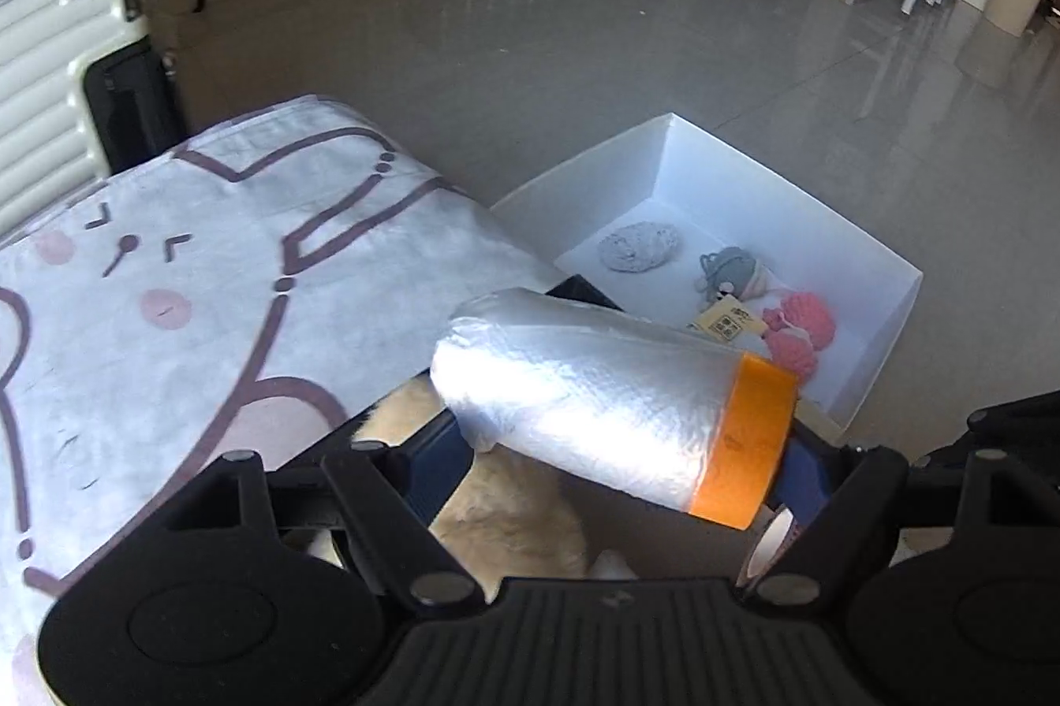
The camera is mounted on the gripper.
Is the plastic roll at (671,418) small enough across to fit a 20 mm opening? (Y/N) N
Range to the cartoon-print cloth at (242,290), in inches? Roughly 11.9 in.
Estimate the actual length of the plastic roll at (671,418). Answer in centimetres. It's 8.0 cm long.
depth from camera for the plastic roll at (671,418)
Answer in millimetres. Looks like 121 mm.
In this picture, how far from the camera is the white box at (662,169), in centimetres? 65.0 cm, roughly.
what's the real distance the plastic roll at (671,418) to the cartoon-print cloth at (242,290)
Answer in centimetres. Looks like 29.8 cm.
